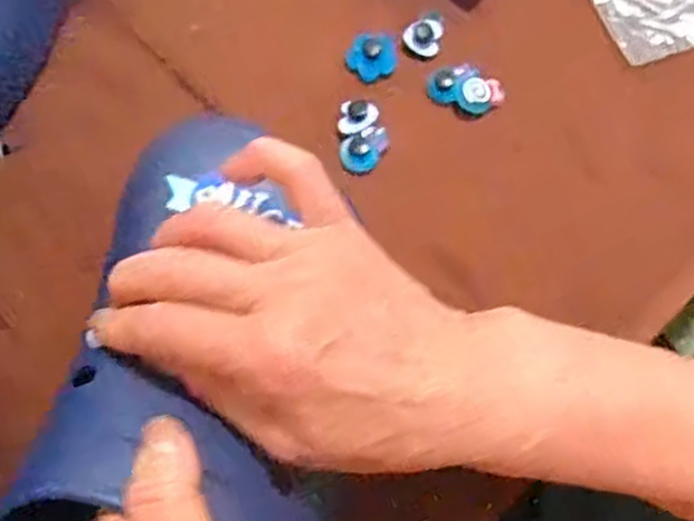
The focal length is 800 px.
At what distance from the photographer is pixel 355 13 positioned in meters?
0.43

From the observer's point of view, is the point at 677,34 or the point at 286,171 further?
the point at 677,34

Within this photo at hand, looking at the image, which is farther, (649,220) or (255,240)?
(649,220)

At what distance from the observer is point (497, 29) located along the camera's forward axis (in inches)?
16.37

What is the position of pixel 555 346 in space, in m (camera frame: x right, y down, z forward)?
(0.072, 0.030, 0.269)

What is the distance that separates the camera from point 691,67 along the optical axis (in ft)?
1.32

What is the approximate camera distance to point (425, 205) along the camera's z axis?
1.290 ft

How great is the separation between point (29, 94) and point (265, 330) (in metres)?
0.25

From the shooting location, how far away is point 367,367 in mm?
247

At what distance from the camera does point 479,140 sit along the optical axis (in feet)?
1.31

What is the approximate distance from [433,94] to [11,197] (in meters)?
0.21

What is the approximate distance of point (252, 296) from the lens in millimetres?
250

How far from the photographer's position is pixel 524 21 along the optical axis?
416mm

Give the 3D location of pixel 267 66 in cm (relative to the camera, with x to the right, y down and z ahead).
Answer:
(-4.0, -9.9, 42.6)

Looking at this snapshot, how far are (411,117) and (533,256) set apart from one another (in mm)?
93

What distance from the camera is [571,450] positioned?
0.26 m

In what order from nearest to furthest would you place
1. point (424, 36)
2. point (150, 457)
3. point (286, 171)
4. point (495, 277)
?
point (150, 457) → point (286, 171) → point (495, 277) → point (424, 36)

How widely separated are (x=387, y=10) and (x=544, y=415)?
25.1 centimetres

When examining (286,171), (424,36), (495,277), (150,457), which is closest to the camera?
(150,457)

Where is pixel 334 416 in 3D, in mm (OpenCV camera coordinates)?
(-4, 49, 247)

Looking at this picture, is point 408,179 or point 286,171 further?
point 408,179

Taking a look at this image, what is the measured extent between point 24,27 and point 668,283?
1.114ft
